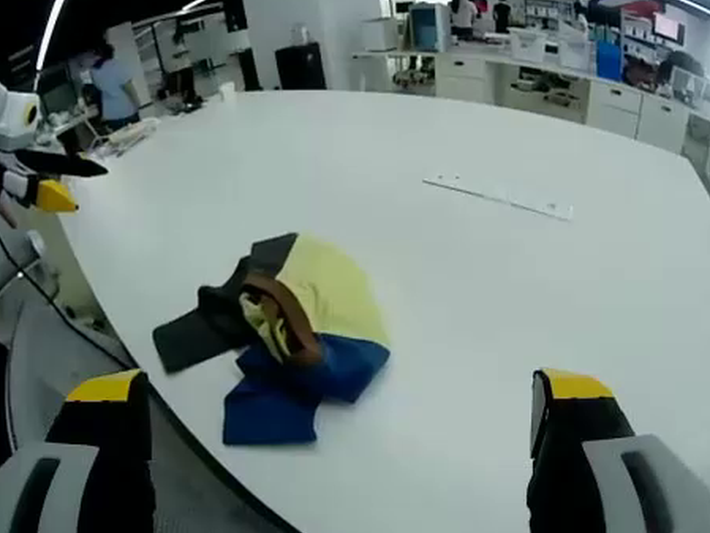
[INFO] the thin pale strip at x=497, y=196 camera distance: 22.4 inches
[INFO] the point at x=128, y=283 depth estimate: 19.3 inches
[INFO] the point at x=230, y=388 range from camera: 13.5 inches
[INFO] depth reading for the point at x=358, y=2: 97.9 inches
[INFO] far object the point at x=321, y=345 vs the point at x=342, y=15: the point at x=342, y=15
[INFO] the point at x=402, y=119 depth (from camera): 36.4 inches
